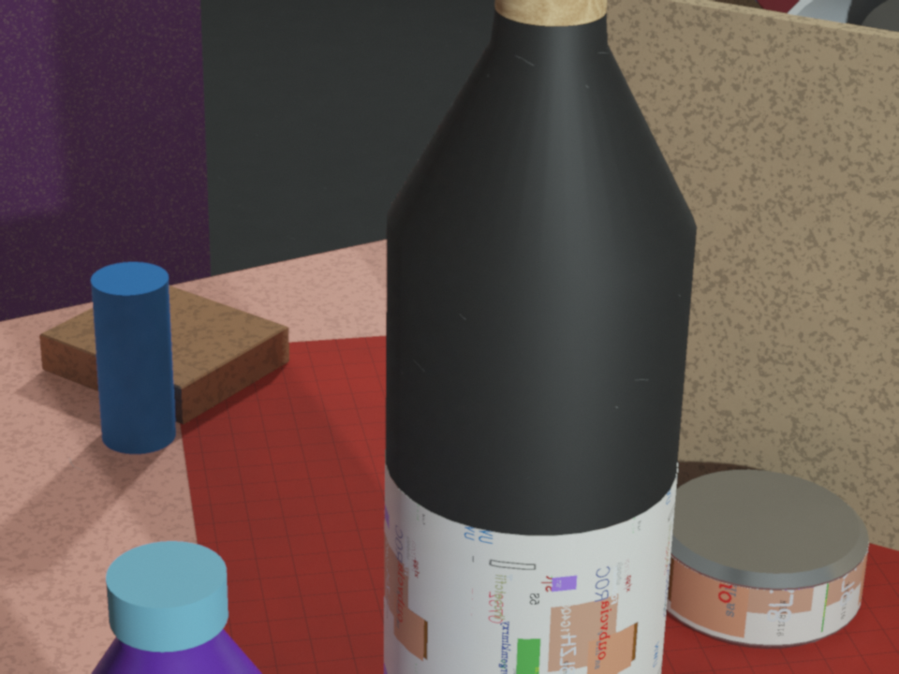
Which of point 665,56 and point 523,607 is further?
point 665,56

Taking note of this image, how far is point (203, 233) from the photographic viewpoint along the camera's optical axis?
2192 millimetres

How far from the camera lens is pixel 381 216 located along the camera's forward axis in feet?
10.529

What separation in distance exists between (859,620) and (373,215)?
8.015ft

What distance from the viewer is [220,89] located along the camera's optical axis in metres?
3.709

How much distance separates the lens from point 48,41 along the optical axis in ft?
6.598

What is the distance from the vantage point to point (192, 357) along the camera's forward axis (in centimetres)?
95.0

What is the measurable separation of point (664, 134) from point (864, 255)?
0.094 m

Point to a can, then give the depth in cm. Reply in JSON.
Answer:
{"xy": [764, 559], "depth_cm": 77.9}

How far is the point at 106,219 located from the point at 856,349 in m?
1.412

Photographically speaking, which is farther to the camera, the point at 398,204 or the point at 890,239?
the point at 890,239

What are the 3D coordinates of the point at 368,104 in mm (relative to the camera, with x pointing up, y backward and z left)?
(420, -3654, 146)

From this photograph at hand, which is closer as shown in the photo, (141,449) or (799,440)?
(799,440)

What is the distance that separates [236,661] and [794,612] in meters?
0.318

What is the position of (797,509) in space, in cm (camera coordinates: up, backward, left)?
(-6.9, -81.1, -14.0)

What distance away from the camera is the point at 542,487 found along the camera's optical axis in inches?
22.14

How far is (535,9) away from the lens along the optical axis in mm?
530

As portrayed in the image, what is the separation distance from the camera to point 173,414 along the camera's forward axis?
0.917 m
